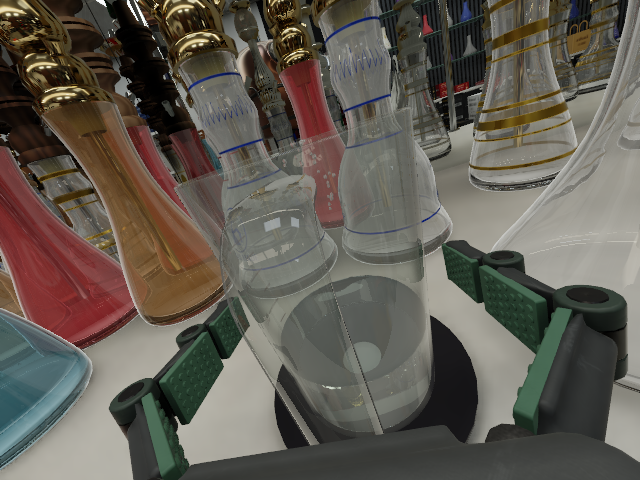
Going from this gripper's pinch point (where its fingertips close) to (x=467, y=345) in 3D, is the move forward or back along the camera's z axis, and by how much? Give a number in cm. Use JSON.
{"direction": "forward", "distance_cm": 2.5}

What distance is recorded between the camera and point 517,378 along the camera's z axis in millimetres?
162

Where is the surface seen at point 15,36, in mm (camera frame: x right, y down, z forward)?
(-308, -206, 252)

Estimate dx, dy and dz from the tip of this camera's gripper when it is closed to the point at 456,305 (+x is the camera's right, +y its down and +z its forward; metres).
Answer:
(0.113, 0.029, 0.063)

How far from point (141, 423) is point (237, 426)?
0.133 metres

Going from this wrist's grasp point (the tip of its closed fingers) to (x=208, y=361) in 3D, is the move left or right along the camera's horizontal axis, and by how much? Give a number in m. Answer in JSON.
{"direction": "left", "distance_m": 0.070}

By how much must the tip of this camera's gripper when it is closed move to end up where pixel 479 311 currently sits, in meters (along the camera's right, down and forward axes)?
(0.126, 0.030, 0.050)

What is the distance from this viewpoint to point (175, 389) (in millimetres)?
106

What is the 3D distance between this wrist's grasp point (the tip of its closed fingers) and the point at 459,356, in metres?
0.103

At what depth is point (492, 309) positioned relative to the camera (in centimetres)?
11.4

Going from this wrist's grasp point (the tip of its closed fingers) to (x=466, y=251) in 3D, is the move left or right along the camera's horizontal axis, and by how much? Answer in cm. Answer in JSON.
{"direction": "right", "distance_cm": 6.5}

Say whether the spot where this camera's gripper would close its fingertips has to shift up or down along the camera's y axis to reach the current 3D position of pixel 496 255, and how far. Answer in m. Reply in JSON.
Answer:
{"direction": "up", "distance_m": 0.025}

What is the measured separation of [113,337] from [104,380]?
0.344 ft

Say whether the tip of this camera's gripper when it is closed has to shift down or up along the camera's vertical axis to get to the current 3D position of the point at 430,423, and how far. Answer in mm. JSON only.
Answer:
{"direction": "down", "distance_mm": 80}

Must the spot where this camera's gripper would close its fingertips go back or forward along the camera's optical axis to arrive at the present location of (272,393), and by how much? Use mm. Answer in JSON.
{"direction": "forward", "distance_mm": 40}

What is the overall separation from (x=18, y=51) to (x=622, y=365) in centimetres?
51.1

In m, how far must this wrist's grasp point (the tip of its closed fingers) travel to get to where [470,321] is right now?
0.128

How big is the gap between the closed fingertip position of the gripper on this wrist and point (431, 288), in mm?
141

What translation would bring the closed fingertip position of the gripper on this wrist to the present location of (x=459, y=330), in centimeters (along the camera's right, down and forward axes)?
(10.3, 4.3, 3.9)

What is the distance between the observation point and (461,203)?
42.0cm
